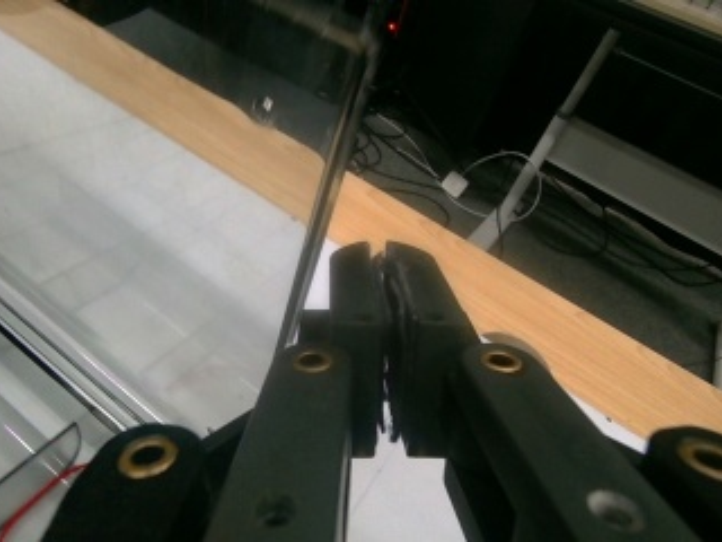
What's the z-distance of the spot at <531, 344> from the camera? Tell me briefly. 0.30m from the camera.
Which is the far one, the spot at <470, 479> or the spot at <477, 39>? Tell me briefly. The spot at <477, 39> is the more distant one.
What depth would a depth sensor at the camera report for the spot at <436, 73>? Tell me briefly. 1.65m, roughly.
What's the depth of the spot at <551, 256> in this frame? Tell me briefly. The camera is 1.54m from the spot at <551, 256>.
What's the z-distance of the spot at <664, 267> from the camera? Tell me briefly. It's roughly 1.66m from the lens.
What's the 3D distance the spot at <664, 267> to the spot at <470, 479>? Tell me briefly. Roughly 1.88m.
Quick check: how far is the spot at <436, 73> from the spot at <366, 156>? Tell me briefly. That's roughly 0.36m.
